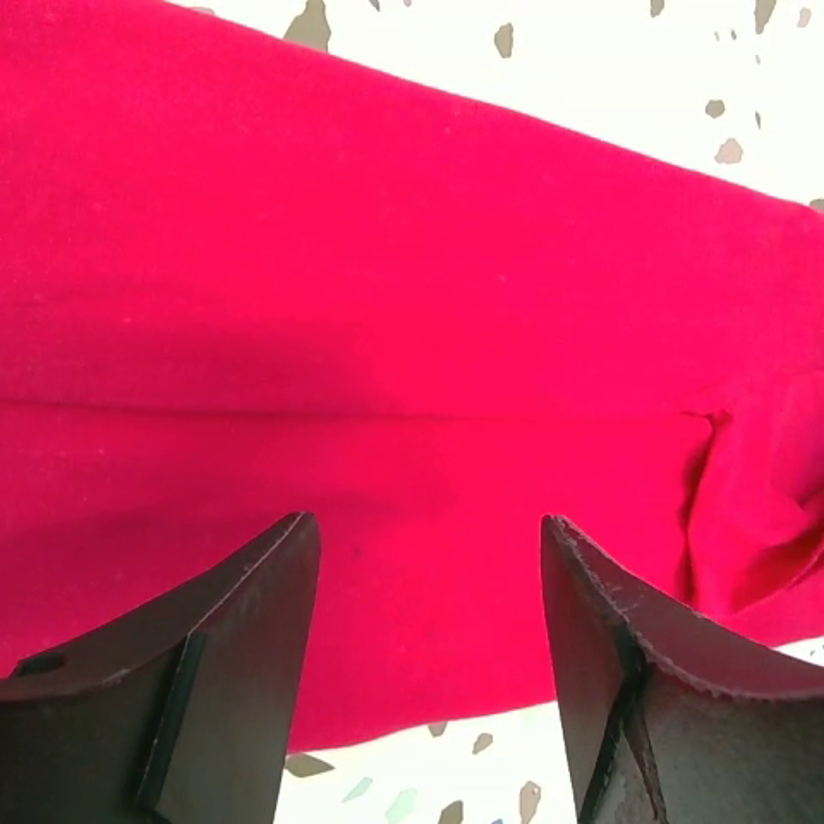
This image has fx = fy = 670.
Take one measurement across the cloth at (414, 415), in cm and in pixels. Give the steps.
True size ≈ 21.3 cm
Edge pixels: (377, 734), (452, 96)
Size in pixels = sqrt((452 - 377)^2 + (734 - 96)^2) = 642 px
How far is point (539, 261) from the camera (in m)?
0.24
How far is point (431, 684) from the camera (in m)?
0.24
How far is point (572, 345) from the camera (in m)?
0.25
